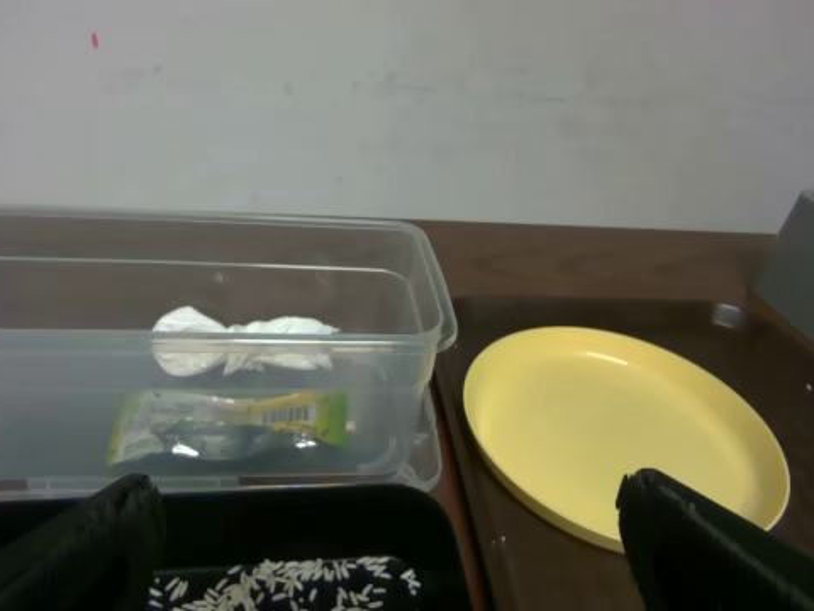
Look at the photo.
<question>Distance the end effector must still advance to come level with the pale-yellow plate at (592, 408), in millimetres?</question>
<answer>Around 224 mm to go.</answer>
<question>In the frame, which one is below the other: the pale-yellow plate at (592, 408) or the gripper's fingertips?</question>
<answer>In the frame, the gripper's fingertips are below the pale-yellow plate at (592, 408).</answer>
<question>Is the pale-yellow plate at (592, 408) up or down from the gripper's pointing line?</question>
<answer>It's down in the gripper's frame.</answer>
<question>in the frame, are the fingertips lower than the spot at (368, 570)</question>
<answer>No.</answer>
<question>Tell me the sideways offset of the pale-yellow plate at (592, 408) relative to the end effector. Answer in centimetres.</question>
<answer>For the pale-yellow plate at (592, 408): 13.4 cm right.</answer>
